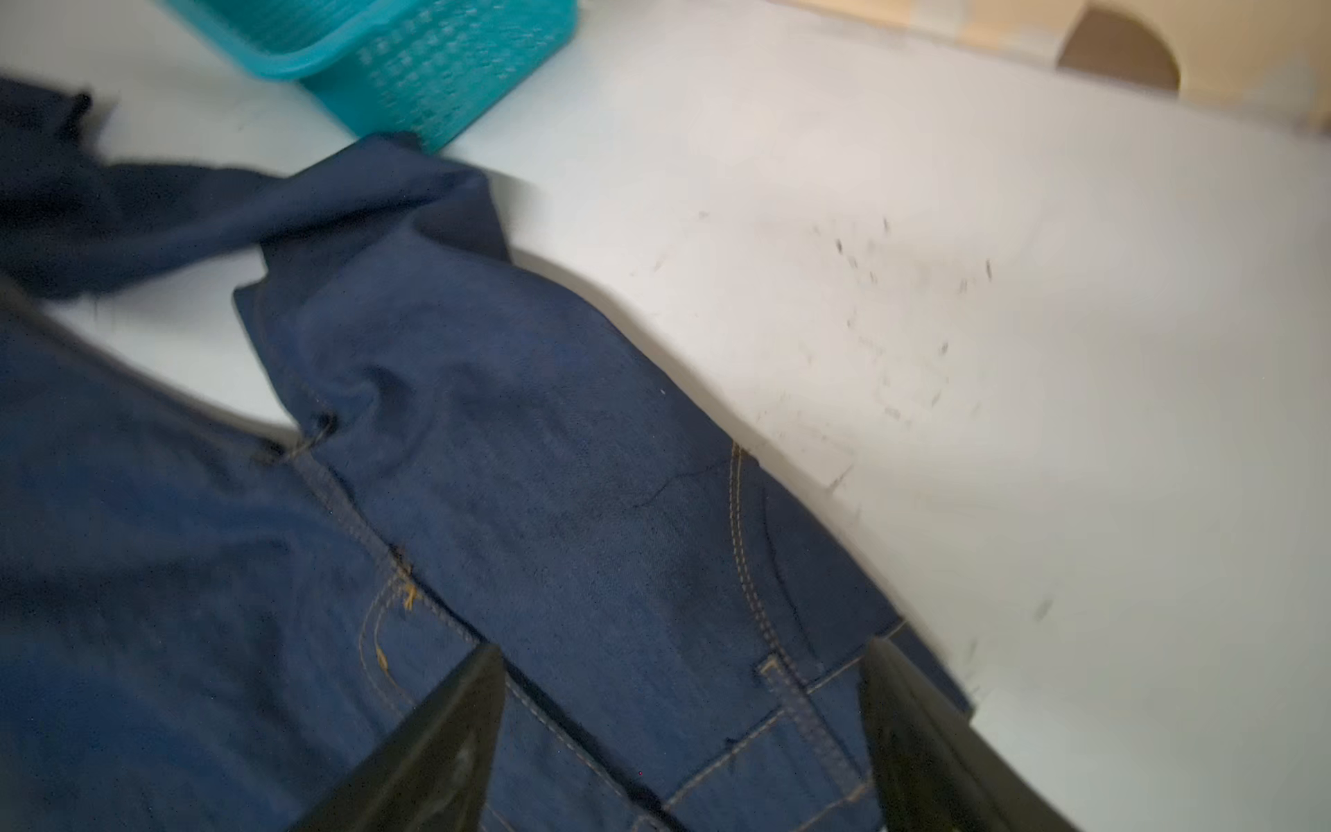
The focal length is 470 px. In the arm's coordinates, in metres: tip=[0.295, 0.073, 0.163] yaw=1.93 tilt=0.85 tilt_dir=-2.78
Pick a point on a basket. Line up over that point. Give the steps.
Basket: at (404, 64)
Where the gripper would land: (677, 635)
Error right in the picture: about -0.163 m
Error up in the picture: about 0.296 m
Picture right, in the arm's axes = (cos(yaw), sin(yaw)) = (cos(1.93), sin(1.93)) = (-0.352, 0.936)
Picture up, in the arm's axes = (-sin(yaw), cos(yaw)) = (-0.936, -0.352)
Move = error right * picture right + error up * picture up = -0.163 * (-0.352, 0.936) + 0.296 * (-0.936, -0.352) = (-0.220, -0.257) m
New position = tip + move = (0.295, 0.073) + (-0.220, -0.257) = (0.075, -0.184) m
Length of the move = sqrt((-0.220)^2 + (-0.257)^2) = 0.338 m
Lined up before moving (within 0.02 m)? 0.338 >= 0.02, so no
